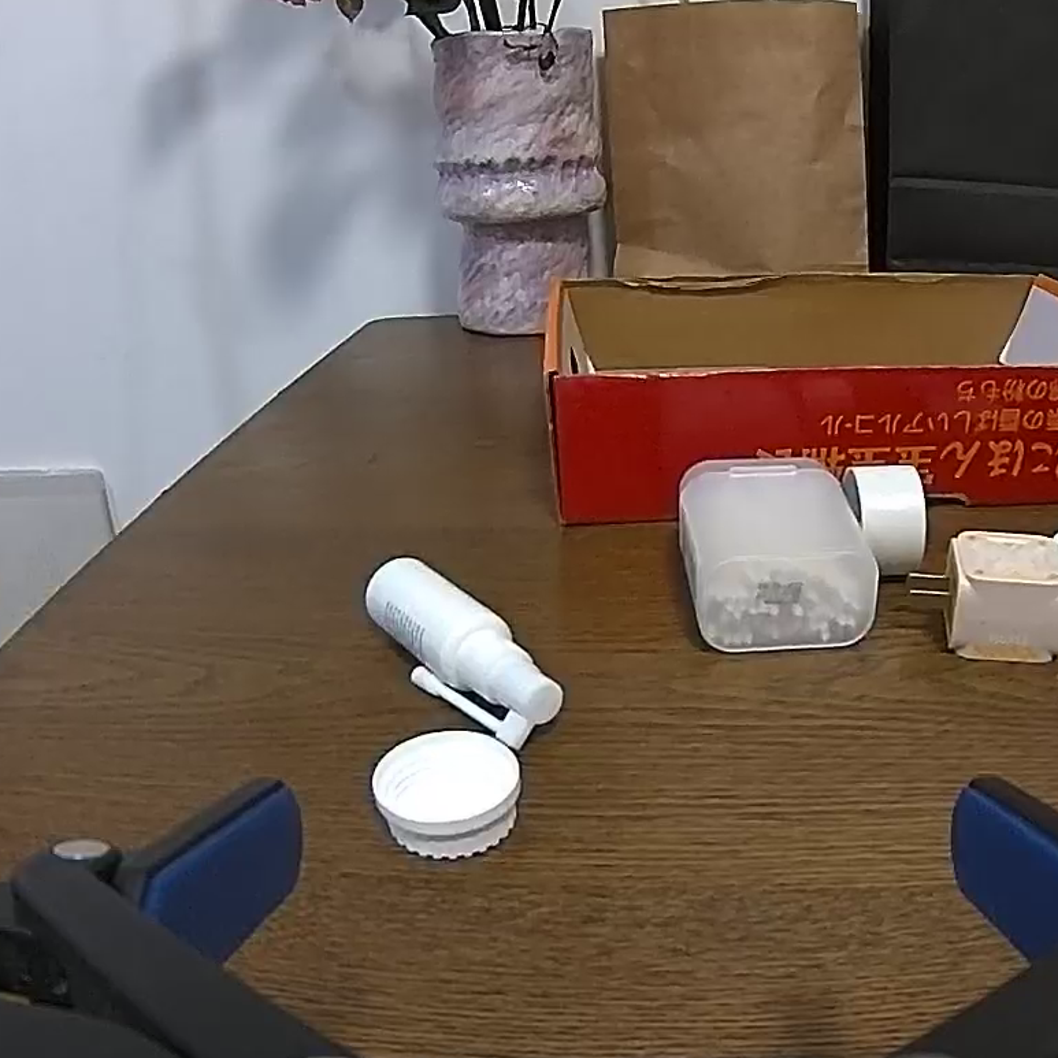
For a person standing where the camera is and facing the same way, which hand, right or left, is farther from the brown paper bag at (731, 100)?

left

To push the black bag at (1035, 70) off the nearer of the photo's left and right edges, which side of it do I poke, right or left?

left

